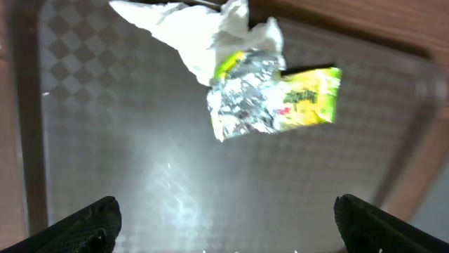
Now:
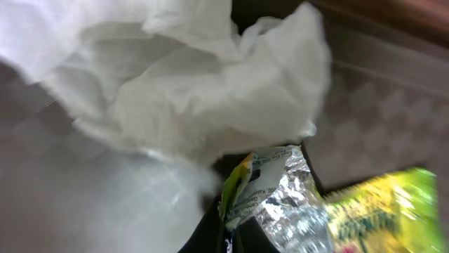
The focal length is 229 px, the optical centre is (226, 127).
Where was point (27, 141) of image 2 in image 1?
[156, 84]
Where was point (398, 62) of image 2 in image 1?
[327, 41]
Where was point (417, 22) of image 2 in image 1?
[334, 22]
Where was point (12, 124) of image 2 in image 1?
[152, 75]
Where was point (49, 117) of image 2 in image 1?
[167, 71]
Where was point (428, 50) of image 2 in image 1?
[341, 35]
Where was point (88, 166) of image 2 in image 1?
[181, 97]
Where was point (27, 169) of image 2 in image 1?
[154, 98]
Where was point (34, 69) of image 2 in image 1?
[180, 46]
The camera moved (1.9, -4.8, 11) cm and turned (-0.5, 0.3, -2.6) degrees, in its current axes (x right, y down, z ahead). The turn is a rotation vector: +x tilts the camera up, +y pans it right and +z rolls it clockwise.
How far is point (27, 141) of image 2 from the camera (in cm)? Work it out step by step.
Match in image 1: (156, 84)
Lens distortion: small
Without the rotation = (156, 84) rotated by (0.5, -0.3, 2.6) degrees = (157, 79)
Disparity in x = 157 - 27 = 130 px
Pixels from centre = 157 - 226 = -69 px
Depth = (focal length · move right - pixels from centre · move ahead) / disparity = (229 · 1.9 - (-69) · 11) / 130 = (435.1 - (-759)) / 130 = 1194.1 / 130 = 9.2 cm
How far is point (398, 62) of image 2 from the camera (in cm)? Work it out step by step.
Match in image 1: (327, 41)
Lens distortion: small
Without the rotation = (327, 41) rotated by (0.5, -0.3, 2.6) degrees = (330, 44)
Disparity in x = 330 - 398 = -68 px
Pixels from centre = 330 - 226 = 104 px
Depth = (focal length · move right - pixels from centre · move ahead) / disparity = (229 · 1.9 - 104 · 11) / (-68) = (435.1 - 1144) / (-68) = -708.9 / (-68) = 10.4 cm
